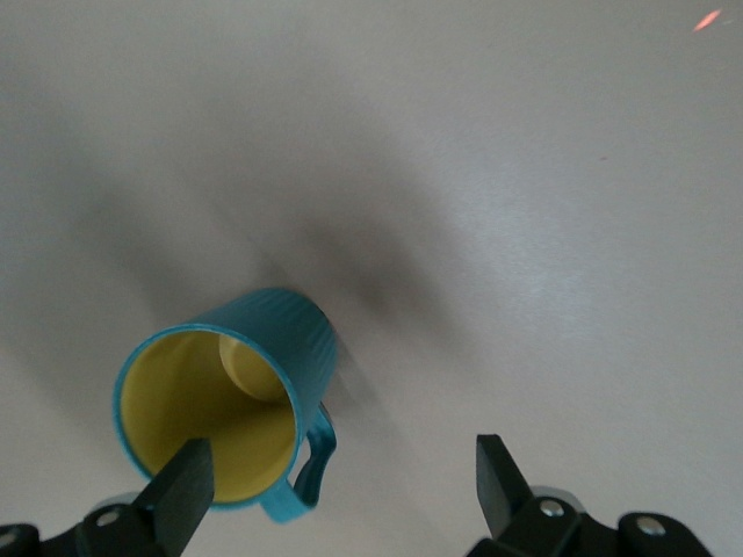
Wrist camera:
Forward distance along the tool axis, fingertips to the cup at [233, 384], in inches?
4.3 inches
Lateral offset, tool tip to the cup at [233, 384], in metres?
left by 0.074 metres
